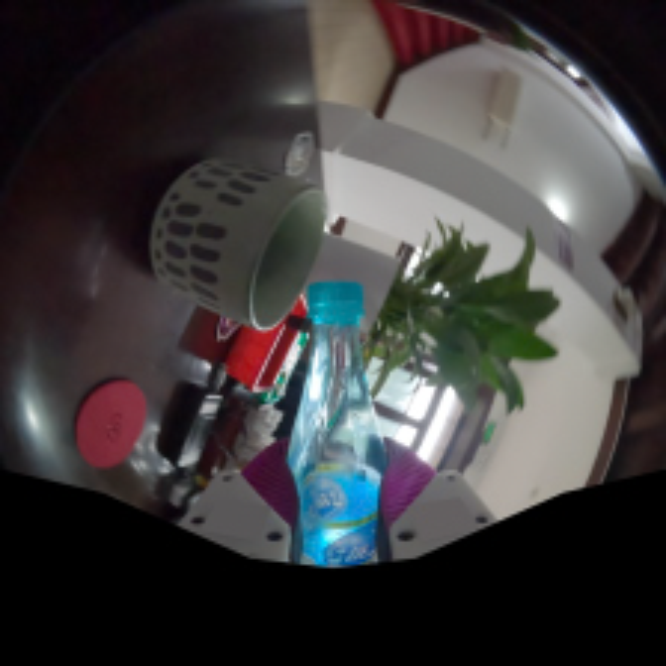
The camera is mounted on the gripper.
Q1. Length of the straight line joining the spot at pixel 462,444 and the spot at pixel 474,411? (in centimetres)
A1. 52.5 centimetres.

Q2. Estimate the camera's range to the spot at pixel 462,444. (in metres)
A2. 3.244 metres.

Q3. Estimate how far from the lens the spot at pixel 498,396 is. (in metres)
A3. 3.235 metres.

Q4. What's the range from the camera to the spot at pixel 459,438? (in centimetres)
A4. 339.3 centimetres.

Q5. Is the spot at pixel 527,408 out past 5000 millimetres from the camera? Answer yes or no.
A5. No.

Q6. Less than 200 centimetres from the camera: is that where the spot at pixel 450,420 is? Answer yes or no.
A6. No.

